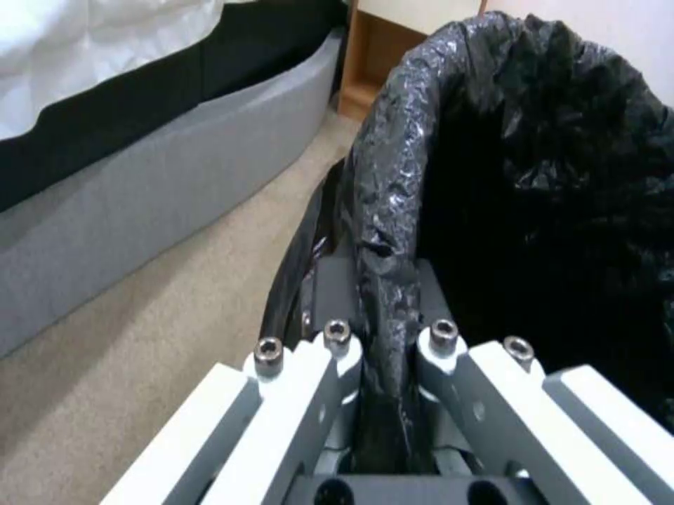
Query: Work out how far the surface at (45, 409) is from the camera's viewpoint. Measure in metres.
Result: Around 0.425 m.
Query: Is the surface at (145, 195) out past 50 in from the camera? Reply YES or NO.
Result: NO
